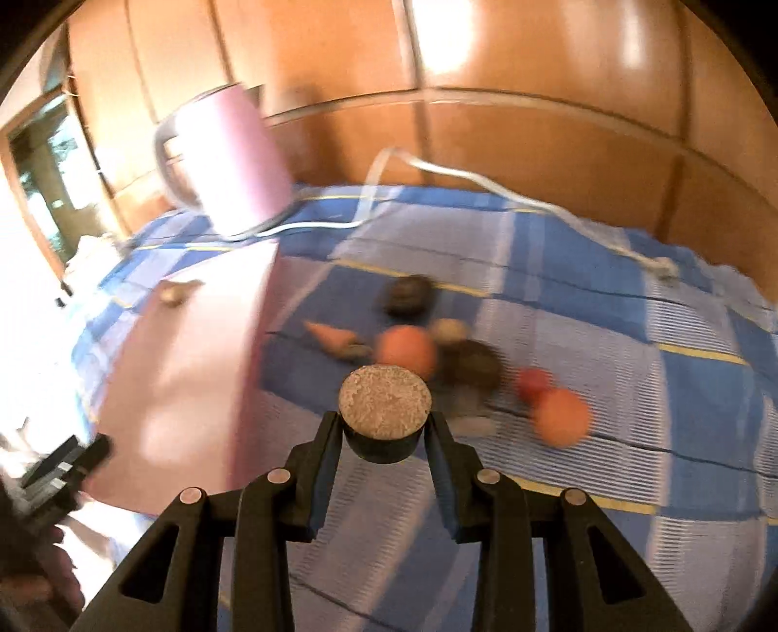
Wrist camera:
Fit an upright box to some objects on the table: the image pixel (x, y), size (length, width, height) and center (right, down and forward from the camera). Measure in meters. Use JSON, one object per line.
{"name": "dark brown round object", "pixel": [411, 296], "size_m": [0.040, 0.032, 0.025], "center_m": [0.017, -0.013, 0.244]}

